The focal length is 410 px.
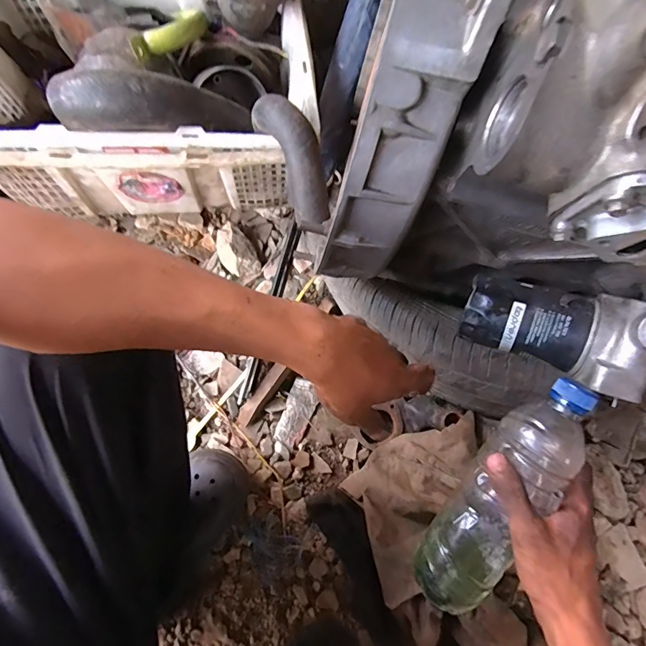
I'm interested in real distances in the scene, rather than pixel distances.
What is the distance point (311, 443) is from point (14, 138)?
21.56 inches

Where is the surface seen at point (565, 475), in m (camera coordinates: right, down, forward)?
(0.193, 0.122, 0.330)

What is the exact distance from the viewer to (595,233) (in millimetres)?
290

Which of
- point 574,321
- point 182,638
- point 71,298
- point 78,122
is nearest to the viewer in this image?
point 71,298

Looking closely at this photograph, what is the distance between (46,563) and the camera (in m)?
0.293

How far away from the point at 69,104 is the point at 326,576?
667 mm

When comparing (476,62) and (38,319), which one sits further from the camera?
(476,62)

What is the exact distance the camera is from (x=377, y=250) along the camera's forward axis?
39.9 cm

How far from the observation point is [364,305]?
0.559 m

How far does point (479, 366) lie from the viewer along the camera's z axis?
20.37 inches

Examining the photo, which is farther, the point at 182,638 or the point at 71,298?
the point at 182,638

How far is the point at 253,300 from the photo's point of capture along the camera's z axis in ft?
0.855

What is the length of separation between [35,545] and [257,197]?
0.510m

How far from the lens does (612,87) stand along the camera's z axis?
24.1 centimetres

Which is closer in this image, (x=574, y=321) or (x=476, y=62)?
(x=476, y=62)

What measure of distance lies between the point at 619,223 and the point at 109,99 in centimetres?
49.6

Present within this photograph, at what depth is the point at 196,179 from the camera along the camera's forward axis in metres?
0.586

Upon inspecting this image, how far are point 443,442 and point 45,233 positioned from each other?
0.471 metres

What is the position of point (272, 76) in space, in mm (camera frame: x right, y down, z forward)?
(-78, -382, 642)

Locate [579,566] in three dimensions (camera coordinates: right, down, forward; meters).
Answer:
(0.186, 0.176, 0.301)

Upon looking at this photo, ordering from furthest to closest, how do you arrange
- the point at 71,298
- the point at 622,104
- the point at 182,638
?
the point at 182,638, the point at 622,104, the point at 71,298

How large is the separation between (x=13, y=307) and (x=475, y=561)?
39.5 centimetres

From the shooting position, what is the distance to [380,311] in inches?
21.52
